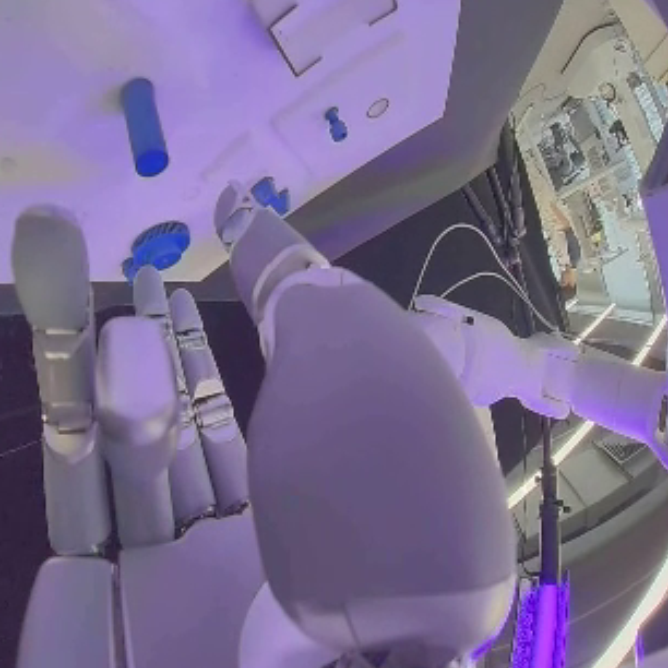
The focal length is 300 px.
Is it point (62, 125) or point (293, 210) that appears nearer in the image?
point (62, 125)

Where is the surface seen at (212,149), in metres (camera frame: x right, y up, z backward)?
(-0.084, 0.110, -0.186)

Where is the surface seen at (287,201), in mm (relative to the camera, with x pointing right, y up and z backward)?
(-46, 109, -290)

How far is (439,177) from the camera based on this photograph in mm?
534

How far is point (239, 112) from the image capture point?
0.168 m

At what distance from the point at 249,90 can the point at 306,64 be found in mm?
41

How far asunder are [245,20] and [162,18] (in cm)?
4.3

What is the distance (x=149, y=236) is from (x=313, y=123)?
0.165 meters

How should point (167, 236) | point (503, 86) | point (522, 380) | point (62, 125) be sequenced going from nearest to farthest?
1. point (62, 125)
2. point (167, 236)
3. point (503, 86)
4. point (522, 380)

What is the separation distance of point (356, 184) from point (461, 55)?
201 mm

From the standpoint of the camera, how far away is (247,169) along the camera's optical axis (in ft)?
0.752

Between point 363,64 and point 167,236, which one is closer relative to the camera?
point 363,64

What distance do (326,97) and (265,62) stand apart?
63 mm

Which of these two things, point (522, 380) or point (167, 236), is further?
point (522, 380)

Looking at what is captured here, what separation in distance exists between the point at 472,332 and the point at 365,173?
0.214 m

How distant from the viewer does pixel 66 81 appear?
7.5 cm

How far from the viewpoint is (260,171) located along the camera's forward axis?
0.242 meters

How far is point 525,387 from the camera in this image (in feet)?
1.413

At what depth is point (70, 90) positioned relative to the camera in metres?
0.080

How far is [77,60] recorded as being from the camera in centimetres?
7.2

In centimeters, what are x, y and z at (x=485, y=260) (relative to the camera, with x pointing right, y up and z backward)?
(42.3, 15.8, -76.4)

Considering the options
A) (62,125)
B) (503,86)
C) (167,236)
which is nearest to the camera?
(62,125)

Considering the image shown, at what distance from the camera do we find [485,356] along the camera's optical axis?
1.217 feet
